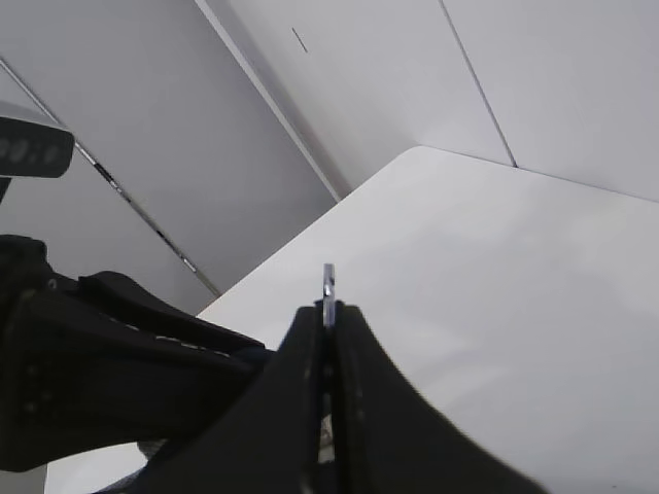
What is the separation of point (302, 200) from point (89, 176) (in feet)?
1.530

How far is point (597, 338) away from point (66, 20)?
971 mm

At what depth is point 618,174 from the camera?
0.411 meters

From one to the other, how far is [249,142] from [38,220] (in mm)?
441

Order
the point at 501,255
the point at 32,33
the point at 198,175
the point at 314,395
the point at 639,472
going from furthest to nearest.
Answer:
1. the point at 198,175
2. the point at 32,33
3. the point at 501,255
4. the point at 639,472
5. the point at 314,395

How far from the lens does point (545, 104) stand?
1.388 feet

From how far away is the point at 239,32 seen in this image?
3.354 feet

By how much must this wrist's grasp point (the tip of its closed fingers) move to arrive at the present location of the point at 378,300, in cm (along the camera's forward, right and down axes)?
(39.0, 4.9, 4.8)

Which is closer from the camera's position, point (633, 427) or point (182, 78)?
point (633, 427)

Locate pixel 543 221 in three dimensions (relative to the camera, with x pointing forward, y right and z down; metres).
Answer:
(0.459, 0.191, -0.005)

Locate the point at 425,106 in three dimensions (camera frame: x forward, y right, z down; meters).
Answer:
(0.600, 0.112, -0.144)

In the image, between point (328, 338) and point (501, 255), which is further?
point (501, 255)

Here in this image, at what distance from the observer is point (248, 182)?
45.13 inches

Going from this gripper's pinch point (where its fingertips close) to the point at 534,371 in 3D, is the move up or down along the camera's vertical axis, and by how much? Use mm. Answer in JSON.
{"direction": "down", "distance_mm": 74}

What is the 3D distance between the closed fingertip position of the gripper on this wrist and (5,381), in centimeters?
8.9

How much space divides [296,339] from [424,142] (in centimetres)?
61.4

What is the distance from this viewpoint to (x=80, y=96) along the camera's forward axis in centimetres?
94.7

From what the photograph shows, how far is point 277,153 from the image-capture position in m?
1.164

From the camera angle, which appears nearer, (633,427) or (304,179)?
(633,427)

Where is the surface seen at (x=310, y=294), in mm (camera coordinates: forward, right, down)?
(590, -25, 79)

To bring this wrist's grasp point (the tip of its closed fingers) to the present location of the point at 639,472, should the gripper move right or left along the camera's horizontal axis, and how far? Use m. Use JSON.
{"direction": "right", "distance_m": 0.166}

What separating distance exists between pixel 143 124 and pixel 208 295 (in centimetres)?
40.1

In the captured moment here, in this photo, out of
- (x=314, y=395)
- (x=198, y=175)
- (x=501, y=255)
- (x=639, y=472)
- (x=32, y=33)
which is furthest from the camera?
(x=198, y=175)

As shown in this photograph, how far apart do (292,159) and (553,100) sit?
82.4 centimetres

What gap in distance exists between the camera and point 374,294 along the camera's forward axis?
52.1cm

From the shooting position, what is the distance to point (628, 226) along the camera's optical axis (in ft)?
1.313

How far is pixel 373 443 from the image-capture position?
0.066m
